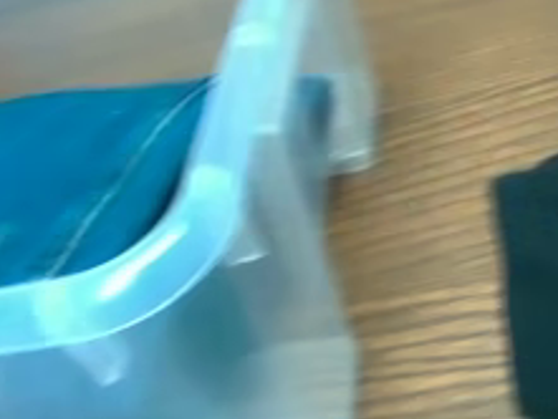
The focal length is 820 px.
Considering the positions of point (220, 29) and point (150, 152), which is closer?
point (150, 152)

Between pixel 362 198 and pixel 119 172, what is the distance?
0.107 metres

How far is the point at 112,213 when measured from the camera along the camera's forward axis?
0.970ft

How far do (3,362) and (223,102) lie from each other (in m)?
0.072

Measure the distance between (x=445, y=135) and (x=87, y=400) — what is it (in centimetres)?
22.9

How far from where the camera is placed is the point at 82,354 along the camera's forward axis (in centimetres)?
17.1

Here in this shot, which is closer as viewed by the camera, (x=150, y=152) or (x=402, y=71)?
(x=150, y=152)

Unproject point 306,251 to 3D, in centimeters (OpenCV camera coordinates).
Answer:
(0.9, 1.3, 25.3)

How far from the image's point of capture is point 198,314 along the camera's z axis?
189 mm

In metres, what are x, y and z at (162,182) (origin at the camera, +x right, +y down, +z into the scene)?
(-0.040, -0.010, 0.303)

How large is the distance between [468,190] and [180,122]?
12.1 centimetres

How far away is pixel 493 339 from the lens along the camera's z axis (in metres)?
0.281

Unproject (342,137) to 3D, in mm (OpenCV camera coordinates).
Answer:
(30, -33, 373)

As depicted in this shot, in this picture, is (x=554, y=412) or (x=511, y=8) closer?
(x=554, y=412)

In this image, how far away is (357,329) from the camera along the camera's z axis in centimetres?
30.9

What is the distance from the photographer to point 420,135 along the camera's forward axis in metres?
0.379

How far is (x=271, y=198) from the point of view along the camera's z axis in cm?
21.8

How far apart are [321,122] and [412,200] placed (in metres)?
0.052

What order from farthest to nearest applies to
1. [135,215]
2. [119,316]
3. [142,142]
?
[142,142] → [135,215] → [119,316]

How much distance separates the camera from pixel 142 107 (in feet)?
1.159

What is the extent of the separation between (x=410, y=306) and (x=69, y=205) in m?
0.130

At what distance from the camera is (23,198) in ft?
1.072

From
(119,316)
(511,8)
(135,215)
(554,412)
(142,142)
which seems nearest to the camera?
(119,316)
